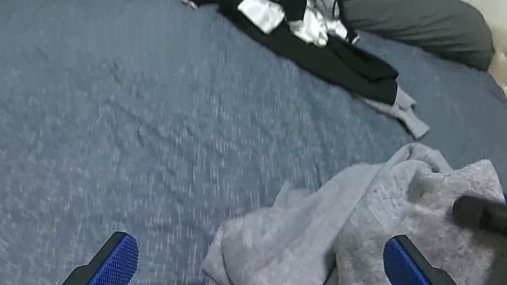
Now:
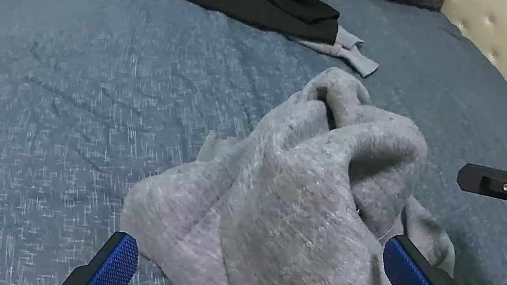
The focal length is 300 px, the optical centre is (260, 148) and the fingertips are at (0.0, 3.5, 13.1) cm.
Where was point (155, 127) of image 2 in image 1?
[236, 171]
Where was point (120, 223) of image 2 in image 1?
[206, 254]
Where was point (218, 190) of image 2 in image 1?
[292, 234]
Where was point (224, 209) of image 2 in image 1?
[298, 249]
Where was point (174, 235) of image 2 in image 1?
[253, 268]
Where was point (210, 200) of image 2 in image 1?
[286, 241]
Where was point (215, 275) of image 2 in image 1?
out of view
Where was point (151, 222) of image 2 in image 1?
[236, 256]
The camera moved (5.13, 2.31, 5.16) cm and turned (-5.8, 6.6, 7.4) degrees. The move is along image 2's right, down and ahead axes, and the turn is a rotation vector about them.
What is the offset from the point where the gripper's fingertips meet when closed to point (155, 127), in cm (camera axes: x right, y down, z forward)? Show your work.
Same point in image 1: (236, 171)
Lens distortion: too large to triangulate
Depth: about 35.3 cm
Right of the camera: about -13.0 cm
Down from the camera: about -2.5 cm
Offset = (right, down, depth) - fingertips = (-13.0, -2.5, 35.3) - (0.0, 3.5, 13.1) = (-13.0, -6.0, 22.2) cm
Is that point where the fingertips would close? no
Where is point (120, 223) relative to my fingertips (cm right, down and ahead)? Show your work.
Same point in image 1: (206, 254)
Lens distortion: too large to triangulate
Depth: about 26.0 cm
Right of the camera: about -13.5 cm
Down from the camera: about 7.3 cm
Offset = (right, down, depth) - fingertips = (-13.5, 7.3, 26.0) - (0.0, 3.5, 13.1) = (-13.5, 3.8, 12.9) cm
Is that point where the fingertips would close? no
